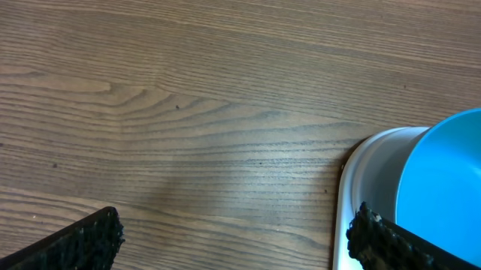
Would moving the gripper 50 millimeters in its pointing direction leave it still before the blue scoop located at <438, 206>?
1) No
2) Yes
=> 2)
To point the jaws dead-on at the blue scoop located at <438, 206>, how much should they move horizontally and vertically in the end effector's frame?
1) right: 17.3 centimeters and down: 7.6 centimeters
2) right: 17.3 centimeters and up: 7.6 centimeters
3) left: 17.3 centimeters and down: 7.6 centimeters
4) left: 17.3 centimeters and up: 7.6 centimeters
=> 1)
